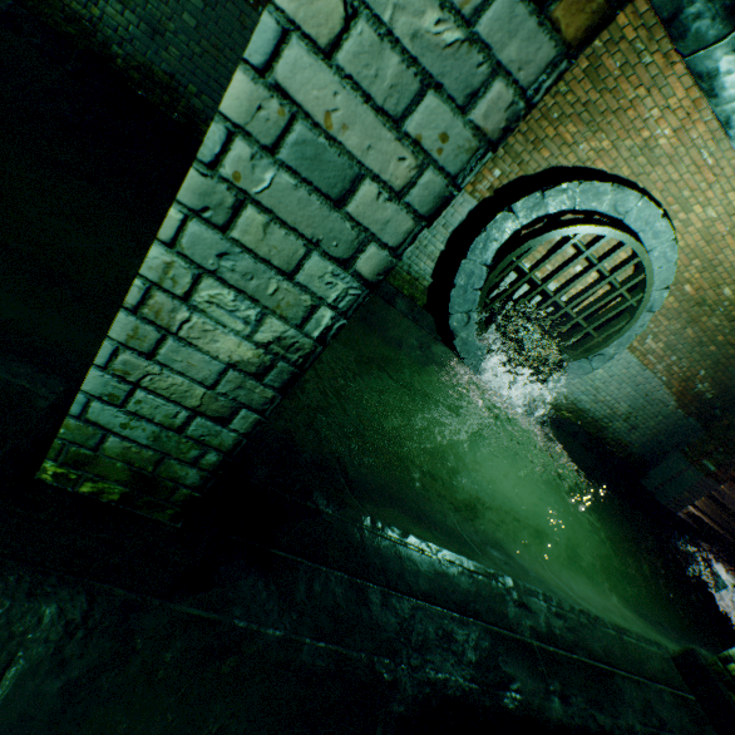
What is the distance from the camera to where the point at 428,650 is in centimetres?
188

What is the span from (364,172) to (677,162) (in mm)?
6034

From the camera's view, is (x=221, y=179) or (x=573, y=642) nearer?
(x=221, y=179)

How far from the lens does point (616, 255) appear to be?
18.1 ft

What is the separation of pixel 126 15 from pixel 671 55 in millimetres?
5697

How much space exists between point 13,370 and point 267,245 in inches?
55.7

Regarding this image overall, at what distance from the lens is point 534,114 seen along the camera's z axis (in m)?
4.94

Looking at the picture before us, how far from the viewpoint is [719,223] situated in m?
5.35

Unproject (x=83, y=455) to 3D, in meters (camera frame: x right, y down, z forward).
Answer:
(-0.79, 0.25, 1.13)

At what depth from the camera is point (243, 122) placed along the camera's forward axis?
0.74 meters

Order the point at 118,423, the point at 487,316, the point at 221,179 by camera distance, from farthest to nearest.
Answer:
the point at 487,316 > the point at 118,423 > the point at 221,179

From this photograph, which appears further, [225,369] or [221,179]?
[225,369]

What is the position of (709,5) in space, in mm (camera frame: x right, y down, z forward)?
(2246, -2374, 2601)

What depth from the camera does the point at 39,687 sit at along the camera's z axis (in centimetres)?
110

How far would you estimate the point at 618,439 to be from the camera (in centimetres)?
840

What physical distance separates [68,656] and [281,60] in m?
1.57

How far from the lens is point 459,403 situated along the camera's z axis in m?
6.05

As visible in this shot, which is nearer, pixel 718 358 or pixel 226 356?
pixel 226 356

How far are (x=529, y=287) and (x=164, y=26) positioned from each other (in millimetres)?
5563

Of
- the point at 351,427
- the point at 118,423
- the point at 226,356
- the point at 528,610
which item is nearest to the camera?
the point at 226,356

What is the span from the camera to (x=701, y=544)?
32.5 ft

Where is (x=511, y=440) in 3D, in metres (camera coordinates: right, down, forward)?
(2.32, 1.18, 6.38)

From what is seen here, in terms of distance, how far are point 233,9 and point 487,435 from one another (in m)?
6.09
